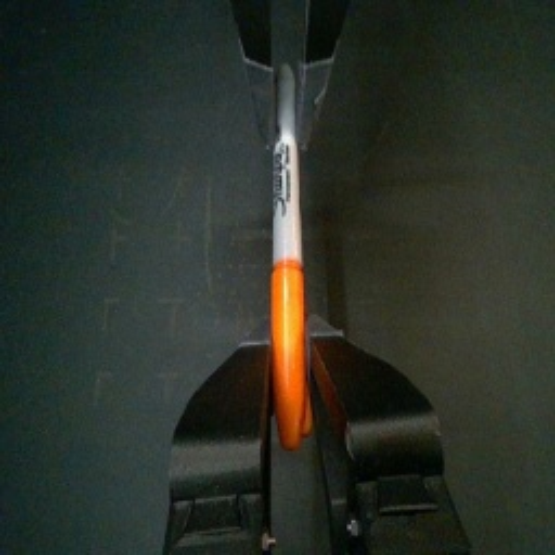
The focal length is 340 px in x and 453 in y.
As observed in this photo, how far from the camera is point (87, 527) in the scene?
19.5 centimetres

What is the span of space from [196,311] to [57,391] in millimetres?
95

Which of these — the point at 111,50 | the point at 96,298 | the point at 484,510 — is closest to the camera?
the point at 484,510

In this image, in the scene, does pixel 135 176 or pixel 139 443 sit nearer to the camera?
pixel 139 443

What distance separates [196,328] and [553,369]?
0.22m

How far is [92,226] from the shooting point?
0.23 m

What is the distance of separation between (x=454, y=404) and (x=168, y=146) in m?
0.23

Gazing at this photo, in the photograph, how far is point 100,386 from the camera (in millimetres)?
212

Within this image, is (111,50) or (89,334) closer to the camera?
(89,334)

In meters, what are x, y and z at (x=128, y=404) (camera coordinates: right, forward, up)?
(-0.092, 0.209, -0.057)

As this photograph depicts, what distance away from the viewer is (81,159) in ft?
0.81

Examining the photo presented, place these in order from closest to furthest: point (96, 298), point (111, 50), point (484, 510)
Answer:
point (484, 510) < point (96, 298) < point (111, 50)

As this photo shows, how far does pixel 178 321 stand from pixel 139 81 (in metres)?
0.15

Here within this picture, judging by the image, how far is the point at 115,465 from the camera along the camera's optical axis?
202mm

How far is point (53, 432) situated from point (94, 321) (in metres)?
0.06

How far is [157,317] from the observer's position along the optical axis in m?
0.22

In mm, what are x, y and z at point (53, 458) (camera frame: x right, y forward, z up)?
(-136, 204, -81)

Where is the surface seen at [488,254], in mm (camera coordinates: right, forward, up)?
(138, 219, 13)

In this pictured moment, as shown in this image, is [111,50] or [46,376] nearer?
[46,376]

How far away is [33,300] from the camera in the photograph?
0.23 m

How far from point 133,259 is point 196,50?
0.13m

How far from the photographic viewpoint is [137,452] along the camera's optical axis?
203 mm

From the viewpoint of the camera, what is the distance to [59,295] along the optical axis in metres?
0.23
